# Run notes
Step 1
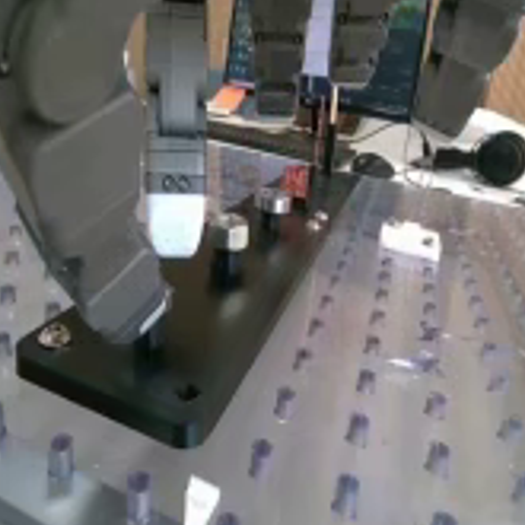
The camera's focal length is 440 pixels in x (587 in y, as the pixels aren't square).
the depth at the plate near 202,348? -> About 15.2cm
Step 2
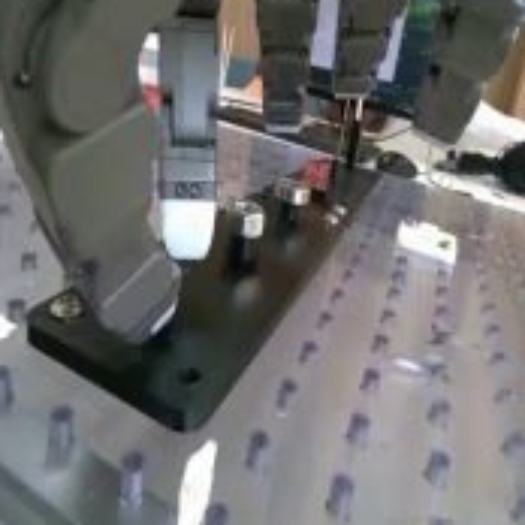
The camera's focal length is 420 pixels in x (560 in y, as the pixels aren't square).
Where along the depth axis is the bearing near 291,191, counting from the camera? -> About 25.5cm
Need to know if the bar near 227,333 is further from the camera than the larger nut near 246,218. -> No
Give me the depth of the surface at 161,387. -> About 12.0cm
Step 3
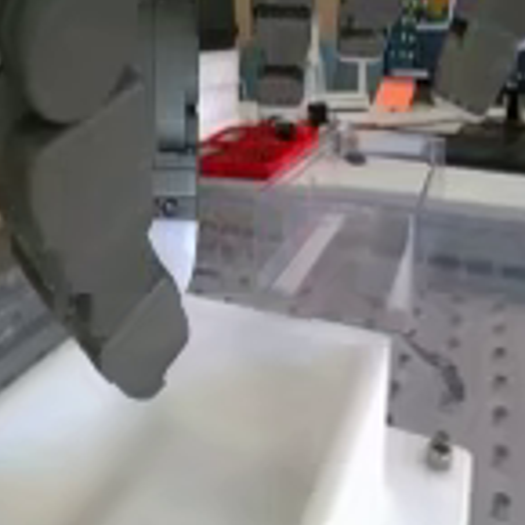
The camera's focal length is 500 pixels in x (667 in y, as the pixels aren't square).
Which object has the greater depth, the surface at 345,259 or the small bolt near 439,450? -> The surface at 345,259
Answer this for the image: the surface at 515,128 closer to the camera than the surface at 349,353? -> No
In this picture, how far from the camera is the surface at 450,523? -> About 18.6cm
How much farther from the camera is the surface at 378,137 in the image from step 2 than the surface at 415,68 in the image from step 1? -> 24.9cm
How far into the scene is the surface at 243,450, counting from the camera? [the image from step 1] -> About 12.6cm
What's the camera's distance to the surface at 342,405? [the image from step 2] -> About 13.9cm
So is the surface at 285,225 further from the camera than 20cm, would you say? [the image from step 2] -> Yes
